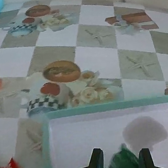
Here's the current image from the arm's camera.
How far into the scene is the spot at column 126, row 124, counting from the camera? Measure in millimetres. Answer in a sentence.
From the lens, the spot at column 126, row 124 is about 207 mm away.
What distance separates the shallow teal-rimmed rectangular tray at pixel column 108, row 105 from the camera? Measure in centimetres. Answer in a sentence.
From the lens, the shallow teal-rimmed rectangular tray at pixel column 108, row 105 is about 19.5 cm away.
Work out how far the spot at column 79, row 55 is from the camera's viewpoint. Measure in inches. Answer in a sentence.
The camera sees the spot at column 79, row 55 at a depth of 10.8 in.
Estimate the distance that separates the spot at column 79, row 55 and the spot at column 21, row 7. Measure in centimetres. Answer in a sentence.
Going straight from the spot at column 79, row 55 to the spot at column 21, row 7 covers 20.5 cm.
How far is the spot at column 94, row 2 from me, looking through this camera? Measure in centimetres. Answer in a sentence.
The depth of the spot at column 94, row 2 is 36.4 cm.
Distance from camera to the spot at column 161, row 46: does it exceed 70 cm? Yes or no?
no
